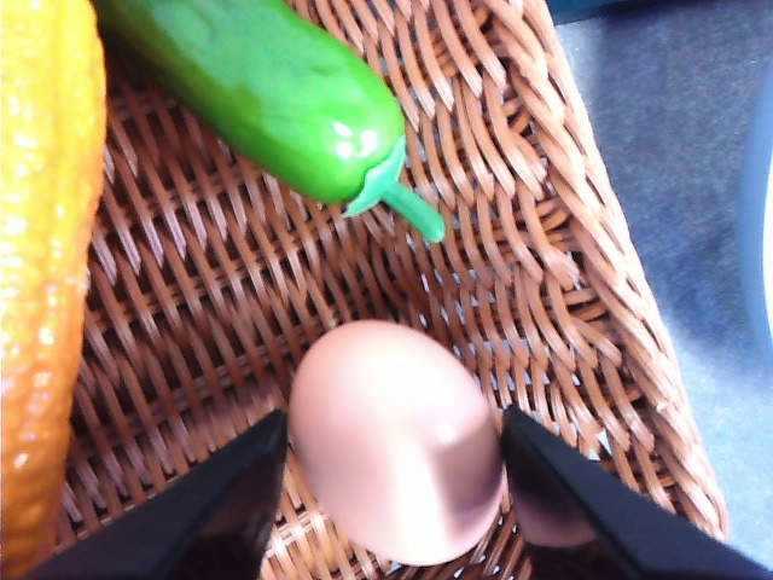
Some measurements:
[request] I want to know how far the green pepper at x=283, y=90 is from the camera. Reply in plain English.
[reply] Approximately 11.0 centimeters.
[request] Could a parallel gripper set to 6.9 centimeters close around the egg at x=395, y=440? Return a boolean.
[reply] true
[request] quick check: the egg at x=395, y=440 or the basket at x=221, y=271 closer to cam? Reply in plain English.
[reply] The egg is in front.
